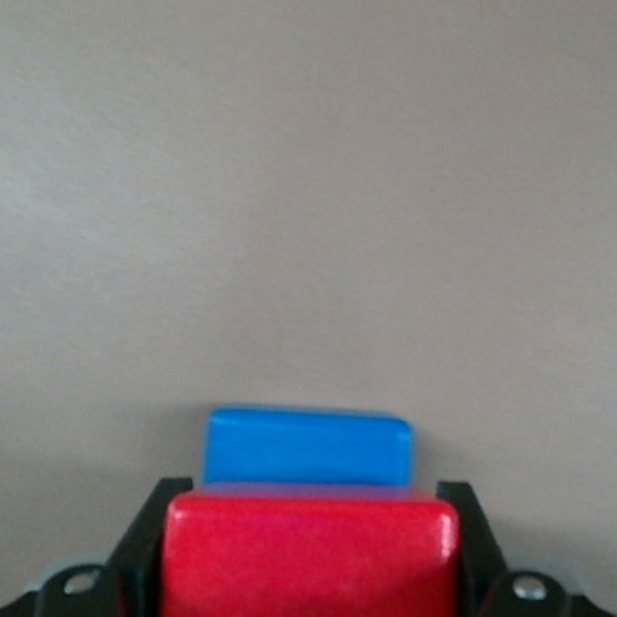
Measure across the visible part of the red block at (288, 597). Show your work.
True size: about 5.0 cm
Edges: (163, 595), (456, 602)
Apparent size = sqrt((456 - 163)^2 + (602 - 595)^2) = 293 px
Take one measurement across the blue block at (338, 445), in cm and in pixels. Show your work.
True size: about 5.0 cm
Edges: (206, 444), (412, 446)
Apparent size = sqrt((412 - 206)^2 + (446 - 444)^2) = 206 px
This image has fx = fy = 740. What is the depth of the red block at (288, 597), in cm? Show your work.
Depth = focal length * true size / apparent size = 740 * 5.0 / 293 = 12.6 cm
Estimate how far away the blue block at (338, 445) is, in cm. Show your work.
Depth = focal length * true size / apparent size = 740 * 5.0 / 206 = 18.0 cm
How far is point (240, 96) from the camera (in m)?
0.239
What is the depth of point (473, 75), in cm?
24.5
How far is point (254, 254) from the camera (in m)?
0.231
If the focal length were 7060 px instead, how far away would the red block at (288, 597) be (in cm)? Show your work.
Depth = focal length * true size / apparent size = 7060 * 5.0 / 293 = 120.5 cm
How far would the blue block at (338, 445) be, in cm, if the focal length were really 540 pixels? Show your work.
Depth = focal length * true size / apparent size = 540 * 5.0 / 206 = 13.1 cm
